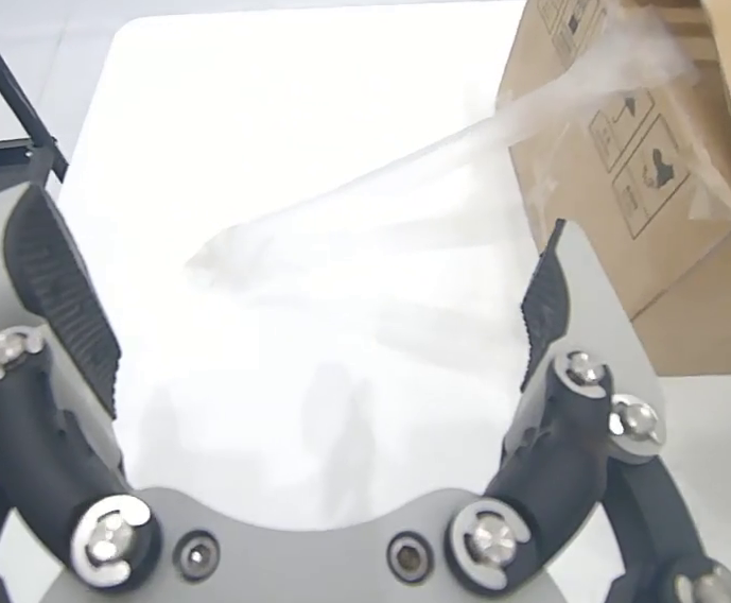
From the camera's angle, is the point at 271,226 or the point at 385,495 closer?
the point at 385,495

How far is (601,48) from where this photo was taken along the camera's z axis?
0.752ft

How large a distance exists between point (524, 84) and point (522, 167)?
5.9cm

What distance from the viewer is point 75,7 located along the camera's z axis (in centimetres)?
134.2

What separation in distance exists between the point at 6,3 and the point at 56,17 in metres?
0.21

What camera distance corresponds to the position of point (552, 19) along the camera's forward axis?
11.93 inches

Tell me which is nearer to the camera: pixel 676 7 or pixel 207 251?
pixel 676 7

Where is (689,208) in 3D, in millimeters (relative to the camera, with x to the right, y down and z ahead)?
(126, -36, 206)

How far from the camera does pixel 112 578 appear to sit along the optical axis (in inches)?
2.43

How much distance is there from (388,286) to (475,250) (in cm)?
6.7

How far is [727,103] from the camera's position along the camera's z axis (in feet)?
0.68

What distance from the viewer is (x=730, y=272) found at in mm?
212

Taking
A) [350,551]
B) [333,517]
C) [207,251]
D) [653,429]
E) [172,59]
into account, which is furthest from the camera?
[172,59]

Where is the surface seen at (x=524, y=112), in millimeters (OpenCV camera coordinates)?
(77, -90, 240)

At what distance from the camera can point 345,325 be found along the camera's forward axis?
33.2cm

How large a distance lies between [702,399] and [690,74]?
0.20 metres

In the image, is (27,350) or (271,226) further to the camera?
(271,226)

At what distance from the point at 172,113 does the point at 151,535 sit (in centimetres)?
41.4

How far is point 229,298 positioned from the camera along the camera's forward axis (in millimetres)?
335

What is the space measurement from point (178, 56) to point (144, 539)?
1.566ft

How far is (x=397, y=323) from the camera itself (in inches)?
13.19

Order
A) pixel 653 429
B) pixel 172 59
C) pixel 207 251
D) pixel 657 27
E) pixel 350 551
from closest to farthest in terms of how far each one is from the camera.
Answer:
pixel 350 551
pixel 653 429
pixel 657 27
pixel 207 251
pixel 172 59

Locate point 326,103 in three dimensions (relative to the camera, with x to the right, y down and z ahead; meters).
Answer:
(-0.032, -0.170, 0.419)
